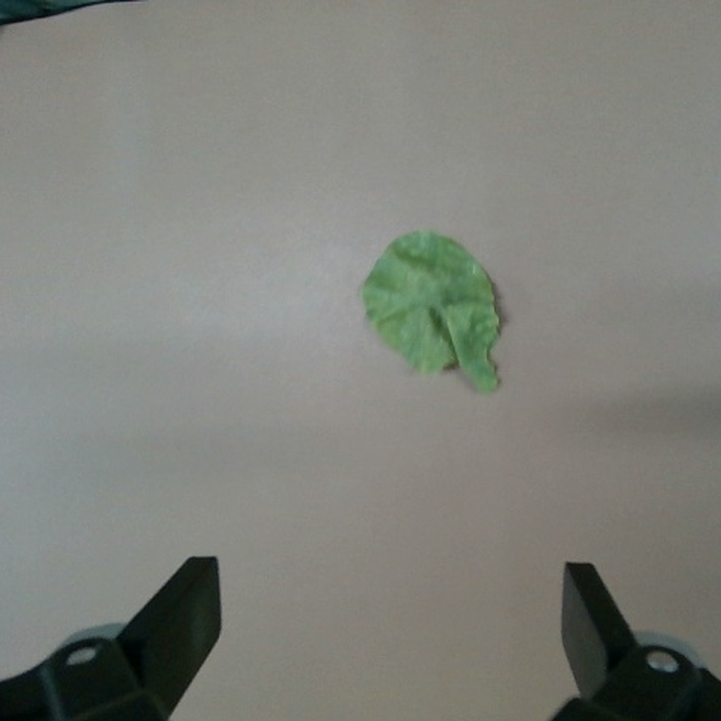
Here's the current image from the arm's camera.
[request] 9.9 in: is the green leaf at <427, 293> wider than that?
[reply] No.
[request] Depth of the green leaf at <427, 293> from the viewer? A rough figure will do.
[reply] The green leaf at <427, 293> sits about 47 cm away.
